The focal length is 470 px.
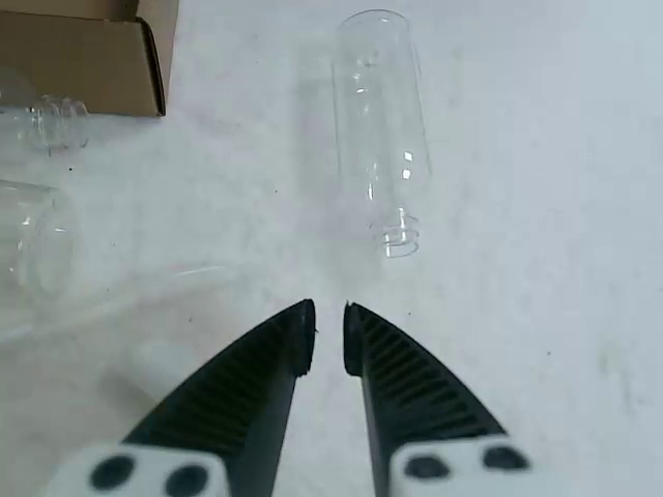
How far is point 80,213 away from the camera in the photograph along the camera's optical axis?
0.649 feet

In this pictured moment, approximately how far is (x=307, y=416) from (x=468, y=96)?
0.675 feet

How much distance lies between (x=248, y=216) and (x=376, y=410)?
14.1 cm

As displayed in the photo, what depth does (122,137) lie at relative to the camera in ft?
0.713

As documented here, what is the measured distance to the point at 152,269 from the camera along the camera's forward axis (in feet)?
0.643

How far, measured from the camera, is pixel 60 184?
0.660 feet

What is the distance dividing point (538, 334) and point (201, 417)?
18.4cm

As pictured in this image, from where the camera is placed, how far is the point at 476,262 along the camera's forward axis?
23.6 centimetres

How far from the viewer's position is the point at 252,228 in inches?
8.44

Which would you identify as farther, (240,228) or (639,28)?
(639,28)

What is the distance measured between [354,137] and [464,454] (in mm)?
196

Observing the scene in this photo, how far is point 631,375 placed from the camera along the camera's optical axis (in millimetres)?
230

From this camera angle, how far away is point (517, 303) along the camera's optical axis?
0.232 metres

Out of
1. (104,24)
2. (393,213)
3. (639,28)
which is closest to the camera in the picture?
(104,24)

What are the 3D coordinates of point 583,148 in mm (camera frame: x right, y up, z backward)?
(149, 61, -287)

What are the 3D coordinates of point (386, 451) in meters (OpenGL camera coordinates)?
(0.008, -0.035, -0.081)

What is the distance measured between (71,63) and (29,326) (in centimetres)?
10.8

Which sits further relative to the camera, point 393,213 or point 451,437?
point 393,213

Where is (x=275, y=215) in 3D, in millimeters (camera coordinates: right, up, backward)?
(-31, 16, -220)

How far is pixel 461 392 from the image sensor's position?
3.82 inches

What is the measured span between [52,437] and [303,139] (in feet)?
0.546

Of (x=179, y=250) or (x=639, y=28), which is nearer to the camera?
(x=179, y=250)

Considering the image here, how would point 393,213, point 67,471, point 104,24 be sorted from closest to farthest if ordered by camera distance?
point 67,471 < point 104,24 < point 393,213
